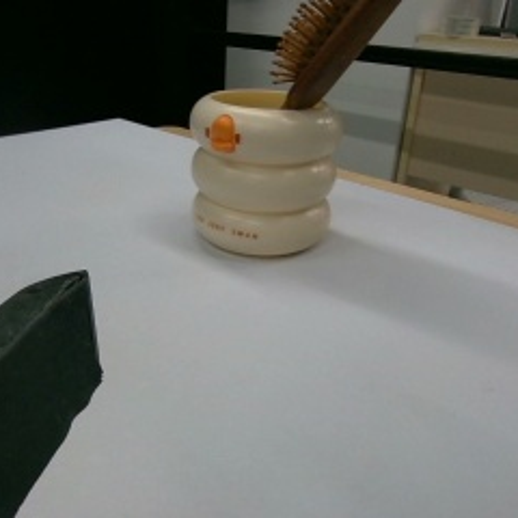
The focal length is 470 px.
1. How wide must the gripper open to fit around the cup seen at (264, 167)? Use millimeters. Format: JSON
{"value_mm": 98}
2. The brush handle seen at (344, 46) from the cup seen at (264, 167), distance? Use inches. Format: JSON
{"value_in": 3.3}
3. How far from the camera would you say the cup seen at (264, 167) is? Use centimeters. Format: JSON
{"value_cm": 30.0}
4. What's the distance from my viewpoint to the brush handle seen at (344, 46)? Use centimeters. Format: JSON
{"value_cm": 26.2}
